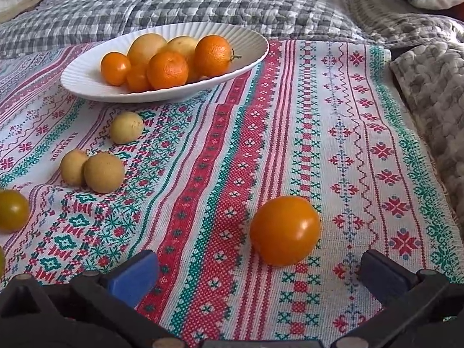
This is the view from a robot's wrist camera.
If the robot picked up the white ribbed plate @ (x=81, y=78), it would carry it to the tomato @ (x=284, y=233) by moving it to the right in the frame.
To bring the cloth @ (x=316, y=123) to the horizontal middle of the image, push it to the left.
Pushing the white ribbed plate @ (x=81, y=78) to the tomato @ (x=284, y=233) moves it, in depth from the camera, closer
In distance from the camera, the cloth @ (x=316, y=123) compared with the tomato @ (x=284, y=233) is farther.
